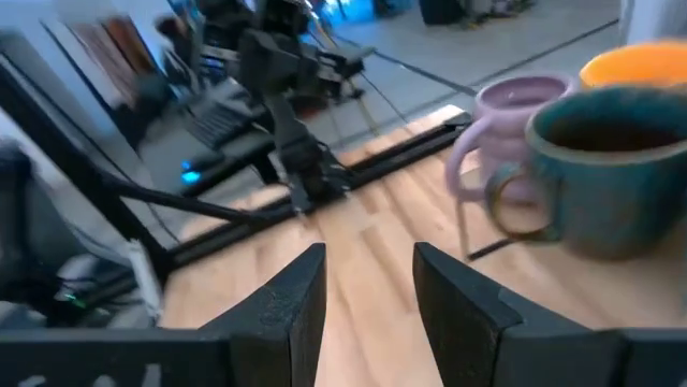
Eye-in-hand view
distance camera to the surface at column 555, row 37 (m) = 3.201
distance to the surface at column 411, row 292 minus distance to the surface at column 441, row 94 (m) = -2.510
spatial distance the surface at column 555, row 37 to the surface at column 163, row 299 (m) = 3.822
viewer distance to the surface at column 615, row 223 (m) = 0.230
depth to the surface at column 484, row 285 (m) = 0.075
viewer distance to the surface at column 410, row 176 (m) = 0.716
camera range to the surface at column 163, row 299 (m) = 0.678
